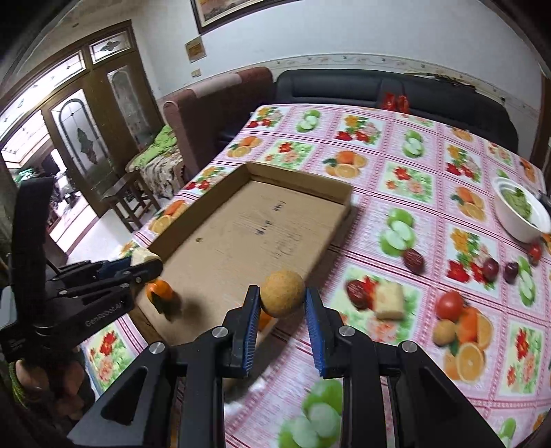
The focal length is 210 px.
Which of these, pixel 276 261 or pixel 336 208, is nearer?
pixel 276 261

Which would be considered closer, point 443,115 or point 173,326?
point 173,326

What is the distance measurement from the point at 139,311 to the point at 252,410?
191 mm

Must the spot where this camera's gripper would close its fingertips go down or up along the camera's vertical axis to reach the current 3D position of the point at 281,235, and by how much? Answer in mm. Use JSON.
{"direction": "up", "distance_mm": 38}

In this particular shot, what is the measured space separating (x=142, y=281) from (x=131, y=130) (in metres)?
3.252

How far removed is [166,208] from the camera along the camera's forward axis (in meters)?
0.376

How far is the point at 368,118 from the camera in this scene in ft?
1.319

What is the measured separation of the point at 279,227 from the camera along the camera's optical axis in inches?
11.40

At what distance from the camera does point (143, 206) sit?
1807 mm

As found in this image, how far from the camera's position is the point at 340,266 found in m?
0.239

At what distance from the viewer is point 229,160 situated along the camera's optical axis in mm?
450

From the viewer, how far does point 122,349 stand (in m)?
0.191

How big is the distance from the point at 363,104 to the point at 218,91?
3.184 feet

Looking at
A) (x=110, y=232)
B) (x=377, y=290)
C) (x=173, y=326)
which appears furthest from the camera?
(x=110, y=232)

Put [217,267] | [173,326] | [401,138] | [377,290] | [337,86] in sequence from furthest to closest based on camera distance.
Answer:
1. [337,86]
2. [401,138]
3. [217,267]
4. [173,326]
5. [377,290]

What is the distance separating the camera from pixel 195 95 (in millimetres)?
1029

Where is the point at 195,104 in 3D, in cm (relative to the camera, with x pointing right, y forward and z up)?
(-53.6, 105.3, 82.4)

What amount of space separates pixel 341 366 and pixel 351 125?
476 millimetres

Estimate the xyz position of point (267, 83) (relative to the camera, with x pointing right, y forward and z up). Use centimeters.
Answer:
(-11.6, 143.6, 129.3)

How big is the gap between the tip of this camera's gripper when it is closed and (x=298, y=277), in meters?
0.020

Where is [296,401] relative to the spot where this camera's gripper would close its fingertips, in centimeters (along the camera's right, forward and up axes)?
(1.3, 2.0, -11.2)

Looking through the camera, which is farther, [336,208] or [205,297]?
[336,208]

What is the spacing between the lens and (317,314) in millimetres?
87

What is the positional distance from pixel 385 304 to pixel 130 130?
11.101 ft

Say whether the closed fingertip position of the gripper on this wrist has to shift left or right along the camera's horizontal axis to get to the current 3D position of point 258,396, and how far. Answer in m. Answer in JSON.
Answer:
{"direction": "left", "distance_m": 0.022}

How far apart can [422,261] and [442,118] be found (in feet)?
4.302

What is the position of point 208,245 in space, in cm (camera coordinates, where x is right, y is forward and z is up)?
(-10.3, 28.8, -1.2)
